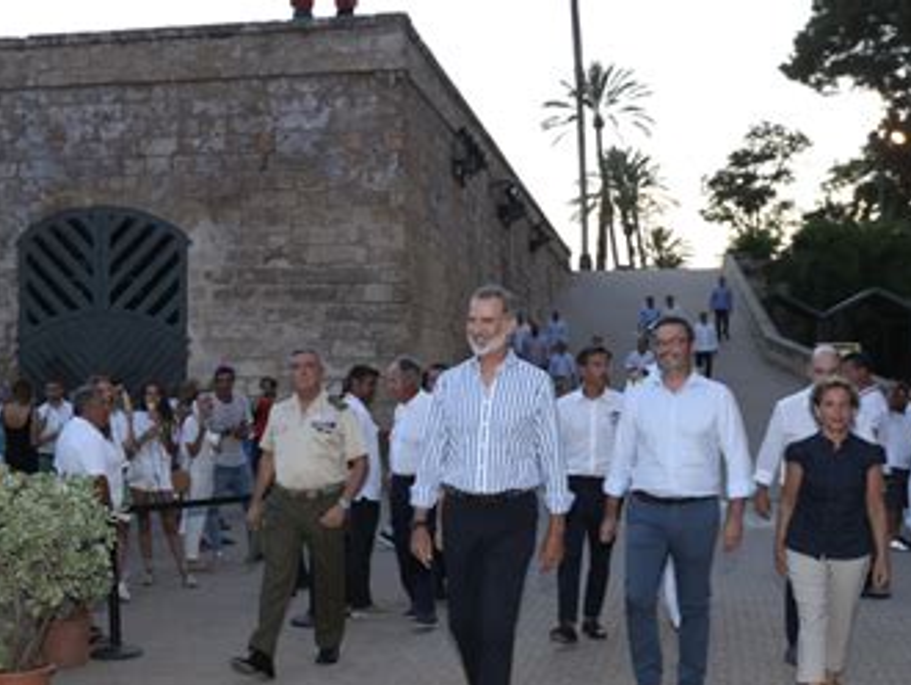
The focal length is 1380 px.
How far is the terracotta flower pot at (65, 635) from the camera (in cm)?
769.1
